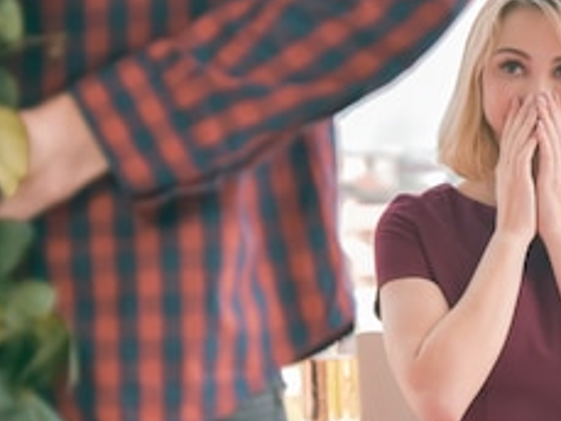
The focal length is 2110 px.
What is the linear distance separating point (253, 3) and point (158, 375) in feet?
0.67

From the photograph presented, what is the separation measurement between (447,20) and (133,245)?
0.21m

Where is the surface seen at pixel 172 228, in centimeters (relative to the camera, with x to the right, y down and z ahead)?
(-6, 1, 113)

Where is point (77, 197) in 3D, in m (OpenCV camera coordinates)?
(-0.11, -0.01, 1.13)

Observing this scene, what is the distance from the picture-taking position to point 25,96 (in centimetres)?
114

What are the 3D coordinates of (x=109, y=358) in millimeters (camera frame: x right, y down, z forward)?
(-90, 78, 1114)

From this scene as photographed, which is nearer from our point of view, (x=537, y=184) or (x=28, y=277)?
(x=28, y=277)

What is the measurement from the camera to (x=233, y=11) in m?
1.13

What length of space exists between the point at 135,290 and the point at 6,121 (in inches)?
4.6

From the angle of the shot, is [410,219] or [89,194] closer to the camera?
[89,194]

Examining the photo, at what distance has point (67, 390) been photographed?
112 centimetres

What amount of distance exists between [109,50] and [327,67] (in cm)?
12

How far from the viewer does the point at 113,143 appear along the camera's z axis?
3.62ft

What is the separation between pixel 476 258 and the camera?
11.2 feet

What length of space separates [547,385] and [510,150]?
383 millimetres

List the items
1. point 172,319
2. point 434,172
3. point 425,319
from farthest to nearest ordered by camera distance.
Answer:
point 434,172 → point 425,319 → point 172,319

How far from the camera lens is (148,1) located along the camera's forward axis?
44.8 inches

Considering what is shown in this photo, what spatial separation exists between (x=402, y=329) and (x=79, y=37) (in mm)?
2224

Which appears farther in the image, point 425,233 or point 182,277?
point 425,233

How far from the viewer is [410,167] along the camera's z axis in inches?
175

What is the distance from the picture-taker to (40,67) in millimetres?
1142

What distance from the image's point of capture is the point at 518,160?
3348 mm

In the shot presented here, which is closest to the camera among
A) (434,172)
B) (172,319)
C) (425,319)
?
(172,319)
